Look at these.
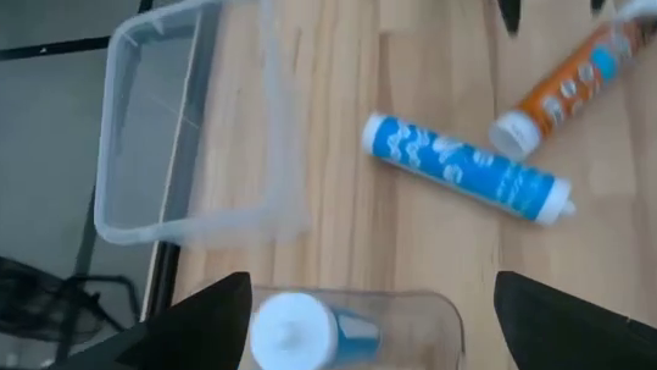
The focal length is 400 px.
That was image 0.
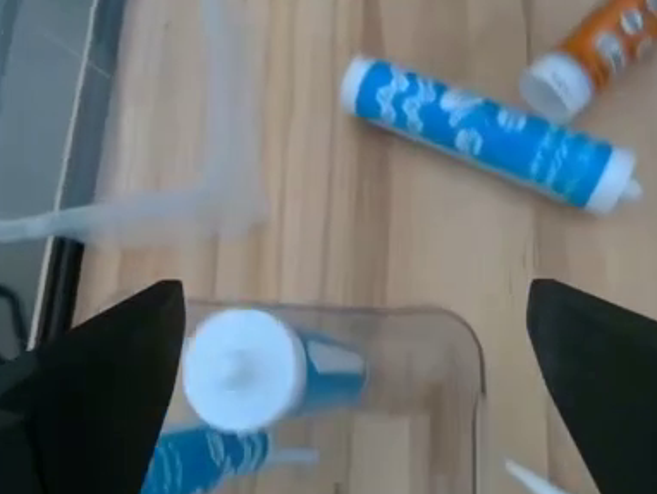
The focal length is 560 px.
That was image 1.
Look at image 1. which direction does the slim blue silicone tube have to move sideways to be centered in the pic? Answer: Left
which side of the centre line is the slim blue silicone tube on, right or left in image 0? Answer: Right
